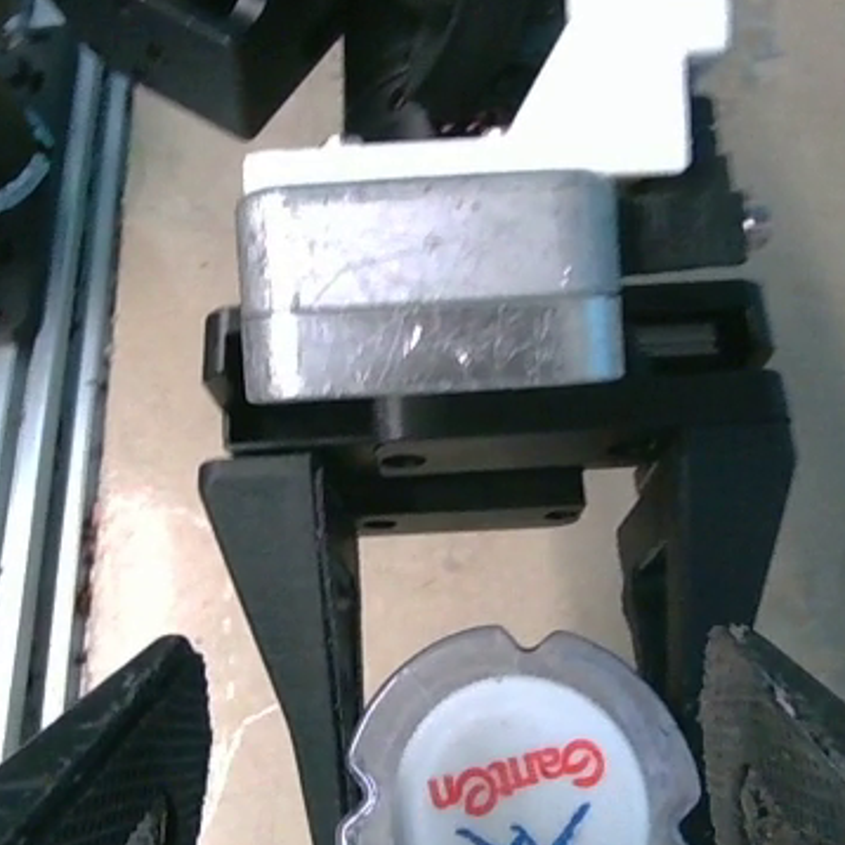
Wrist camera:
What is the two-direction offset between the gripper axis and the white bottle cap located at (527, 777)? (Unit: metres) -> 0.010 metres to the right, 0.035 metres down
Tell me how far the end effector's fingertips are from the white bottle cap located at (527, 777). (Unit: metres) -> 0.039 metres
